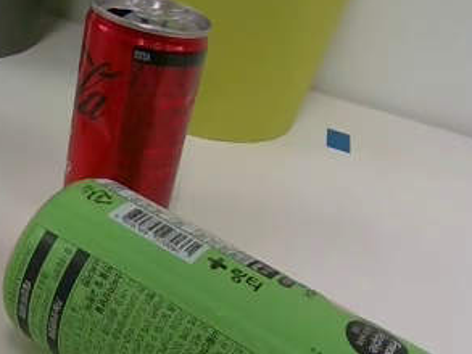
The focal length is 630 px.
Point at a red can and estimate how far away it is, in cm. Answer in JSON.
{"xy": [137, 74], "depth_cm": 25.5}
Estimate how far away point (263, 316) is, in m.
0.185
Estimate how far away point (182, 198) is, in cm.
35.4
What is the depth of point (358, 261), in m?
0.347
